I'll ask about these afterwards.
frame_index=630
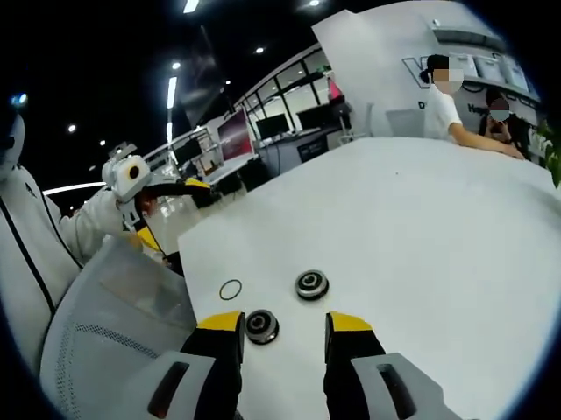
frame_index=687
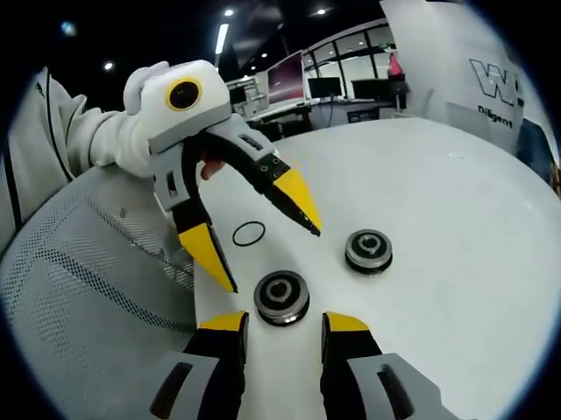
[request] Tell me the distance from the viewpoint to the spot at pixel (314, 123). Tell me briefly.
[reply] The spot at pixel (314, 123) sits about 2.12 meters away.
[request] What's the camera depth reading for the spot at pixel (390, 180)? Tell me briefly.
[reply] Depth: 0.25 meters.
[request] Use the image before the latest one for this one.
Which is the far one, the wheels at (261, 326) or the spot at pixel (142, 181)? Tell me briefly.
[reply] The spot at pixel (142, 181) is further.
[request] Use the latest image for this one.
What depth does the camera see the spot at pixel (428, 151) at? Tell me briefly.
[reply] Close to 0.32 meters.
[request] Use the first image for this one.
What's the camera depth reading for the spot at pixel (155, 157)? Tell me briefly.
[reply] The spot at pixel (155, 157) sits about 4.32 meters away.
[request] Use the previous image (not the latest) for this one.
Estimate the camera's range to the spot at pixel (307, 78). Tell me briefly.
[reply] It's 2.80 meters away.
